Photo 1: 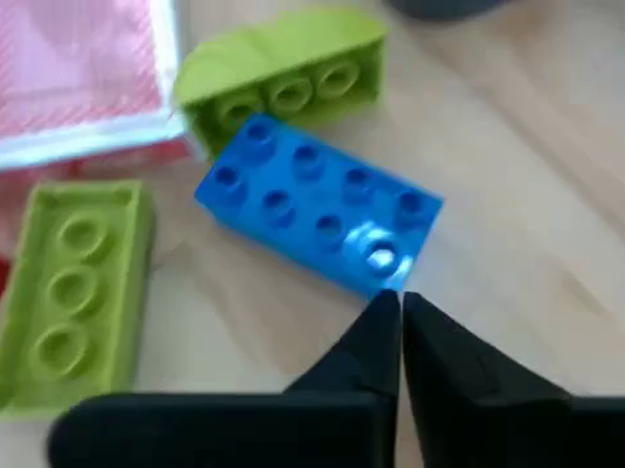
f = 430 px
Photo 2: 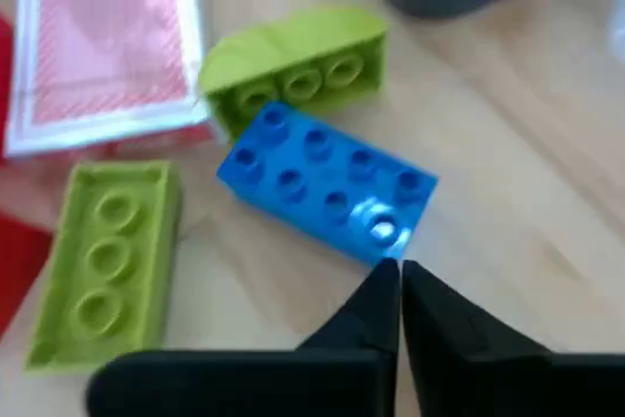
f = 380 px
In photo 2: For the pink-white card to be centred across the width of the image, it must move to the right.
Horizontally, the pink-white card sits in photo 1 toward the left.
